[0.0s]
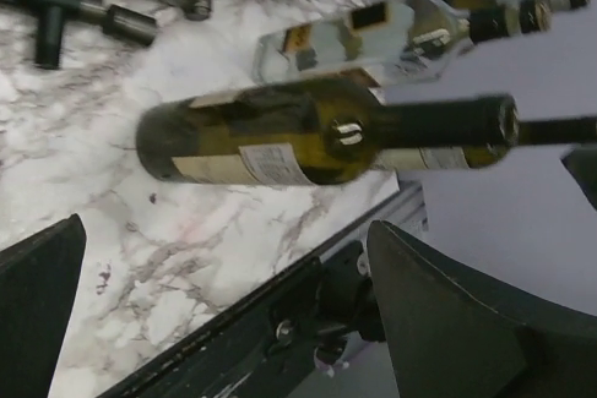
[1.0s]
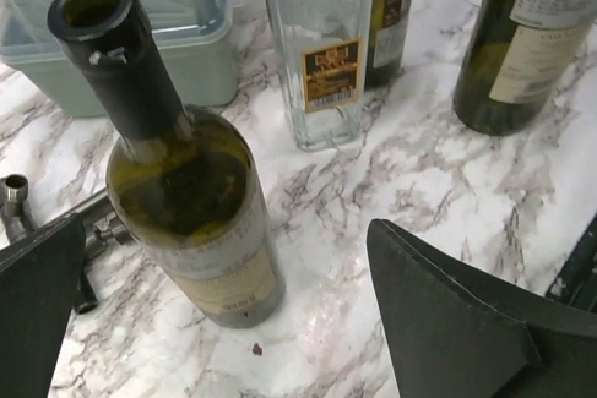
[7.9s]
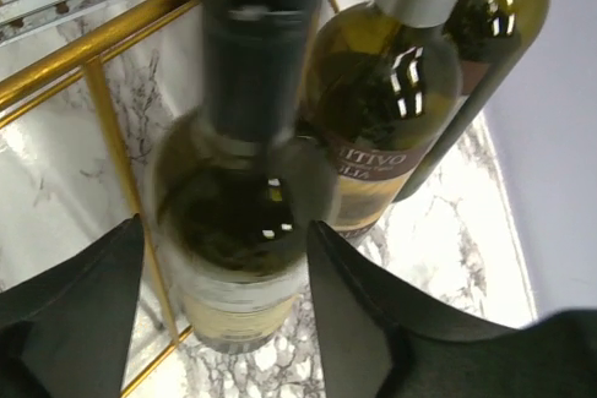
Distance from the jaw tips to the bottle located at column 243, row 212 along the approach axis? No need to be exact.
Roughly 1 cm ahead of the tips.
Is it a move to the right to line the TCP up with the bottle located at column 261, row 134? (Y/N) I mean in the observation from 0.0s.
Y
